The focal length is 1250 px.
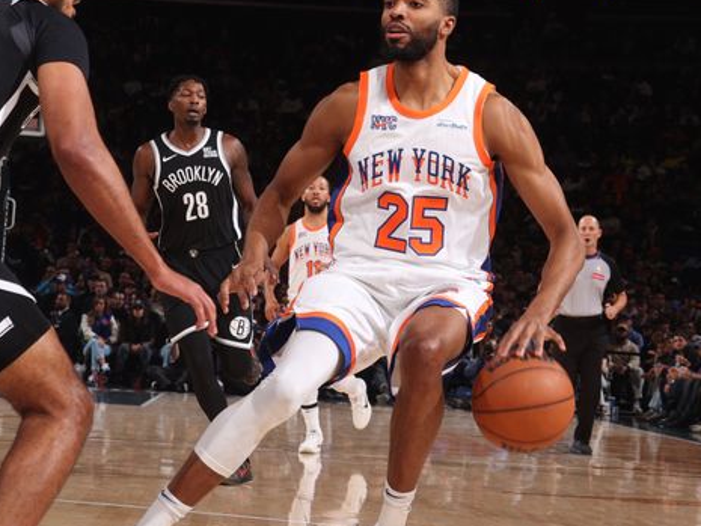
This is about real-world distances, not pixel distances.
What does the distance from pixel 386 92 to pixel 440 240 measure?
1.75 ft

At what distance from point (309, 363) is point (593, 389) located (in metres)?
6.72

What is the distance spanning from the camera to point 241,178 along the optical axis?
6.99 m

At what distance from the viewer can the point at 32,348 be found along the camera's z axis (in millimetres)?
2834

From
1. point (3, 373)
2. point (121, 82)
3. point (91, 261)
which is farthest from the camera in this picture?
point (121, 82)

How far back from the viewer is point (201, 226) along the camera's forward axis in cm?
695

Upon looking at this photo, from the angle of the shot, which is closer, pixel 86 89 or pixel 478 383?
pixel 86 89

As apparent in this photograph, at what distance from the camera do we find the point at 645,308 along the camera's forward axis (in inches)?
759

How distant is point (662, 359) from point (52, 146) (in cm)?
1402

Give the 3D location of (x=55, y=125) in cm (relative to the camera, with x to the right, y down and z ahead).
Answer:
(-68, -32, 286)

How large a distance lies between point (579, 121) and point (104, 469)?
20.8 metres

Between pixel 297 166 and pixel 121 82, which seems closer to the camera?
pixel 297 166

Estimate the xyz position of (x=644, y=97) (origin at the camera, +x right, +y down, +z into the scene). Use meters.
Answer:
(6.23, -3.52, 26.76)

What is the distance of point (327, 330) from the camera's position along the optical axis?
371cm

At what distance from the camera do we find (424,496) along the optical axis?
6.28 meters

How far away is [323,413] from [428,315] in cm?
975

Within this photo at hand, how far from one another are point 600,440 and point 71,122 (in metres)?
9.32

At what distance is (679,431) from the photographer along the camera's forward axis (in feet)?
45.3

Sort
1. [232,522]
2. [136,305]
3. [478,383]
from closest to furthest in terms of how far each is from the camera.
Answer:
[478,383]
[232,522]
[136,305]

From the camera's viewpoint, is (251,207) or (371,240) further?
(251,207)

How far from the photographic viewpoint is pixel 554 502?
6.39 metres

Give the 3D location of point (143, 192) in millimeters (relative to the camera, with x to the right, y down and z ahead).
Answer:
(-1164, -399, 6996)

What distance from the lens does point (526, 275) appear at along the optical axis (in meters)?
21.5
